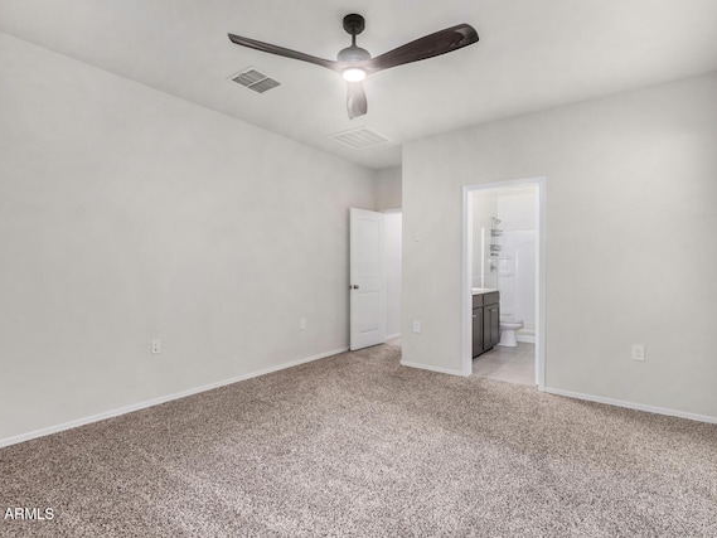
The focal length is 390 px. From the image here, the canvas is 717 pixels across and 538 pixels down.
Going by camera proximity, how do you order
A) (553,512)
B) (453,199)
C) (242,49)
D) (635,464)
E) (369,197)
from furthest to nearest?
(369,197), (453,199), (242,49), (635,464), (553,512)

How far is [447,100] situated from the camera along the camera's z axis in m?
3.33

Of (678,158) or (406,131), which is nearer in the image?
(678,158)

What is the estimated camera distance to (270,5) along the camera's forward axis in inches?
85.6

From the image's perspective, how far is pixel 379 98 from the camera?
131 inches

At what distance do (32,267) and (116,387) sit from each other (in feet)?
3.44

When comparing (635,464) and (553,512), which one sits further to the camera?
(635,464)

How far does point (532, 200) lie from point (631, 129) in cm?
323

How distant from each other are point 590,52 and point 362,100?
157 cm

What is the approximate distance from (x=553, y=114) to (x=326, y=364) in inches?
136

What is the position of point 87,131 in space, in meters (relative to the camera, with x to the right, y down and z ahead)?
(-1.98, -1.01, 2.88)

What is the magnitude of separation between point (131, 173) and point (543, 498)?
11.6 ft

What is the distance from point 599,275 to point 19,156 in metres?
4.38

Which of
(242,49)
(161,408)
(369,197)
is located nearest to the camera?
(242,49)

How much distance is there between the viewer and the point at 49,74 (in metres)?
2.70

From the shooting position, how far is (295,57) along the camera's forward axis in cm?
219

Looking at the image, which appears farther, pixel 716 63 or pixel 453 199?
pixel 453 199

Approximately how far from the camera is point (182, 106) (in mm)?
3449

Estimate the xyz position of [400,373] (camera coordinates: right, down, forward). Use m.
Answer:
(0.45, 1.12, 4.12)

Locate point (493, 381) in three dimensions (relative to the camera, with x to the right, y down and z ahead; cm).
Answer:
(136, 112, 384)

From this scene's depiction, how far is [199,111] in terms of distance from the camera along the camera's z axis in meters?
3.58

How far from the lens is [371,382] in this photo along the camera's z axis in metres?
3.82

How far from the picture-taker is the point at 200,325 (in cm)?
361
